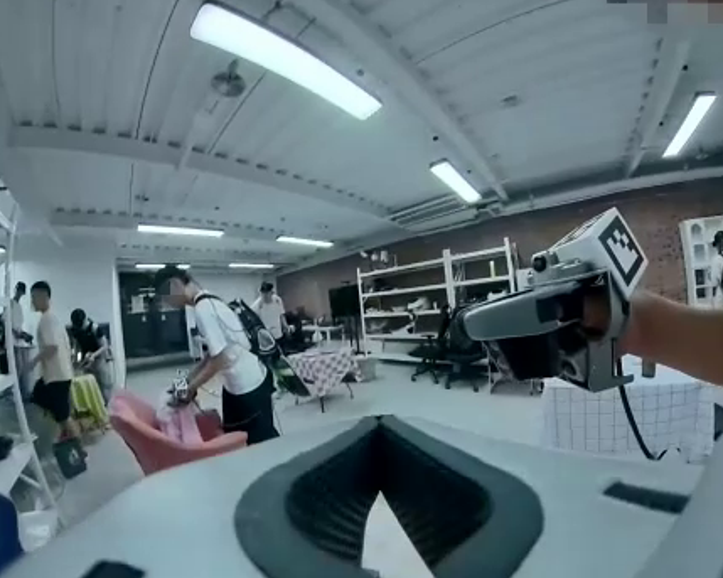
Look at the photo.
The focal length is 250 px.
Which is nearer in depth, the point at (x=348, y=312) or the point at (x=393, y=400)? Closer: the point at (x=393, y=400)
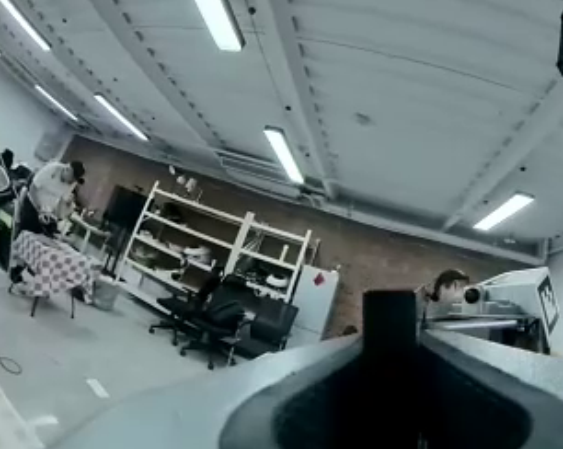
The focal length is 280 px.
Which is nearer in depth, the point at (x=146, y=295) or the point at (x=519, y=385)? Closer: the point at (x=519, y=385)
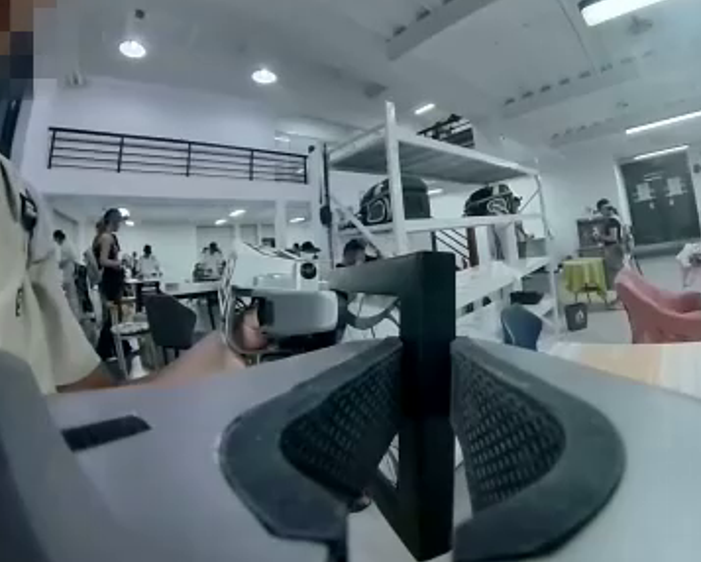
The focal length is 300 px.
Which is nearer in depth, the point at (x=597, y=81) or the point at (x=578, y=185)? Closer: the point at (x=597, y=81)
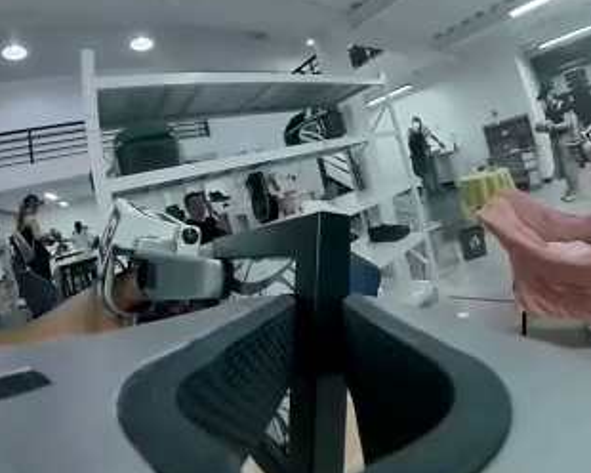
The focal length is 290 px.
Which is nearer in depth, the point at (x=489, y=56) or the point at (x=54, y=170)? Closer: the point at (x=489, y=56)
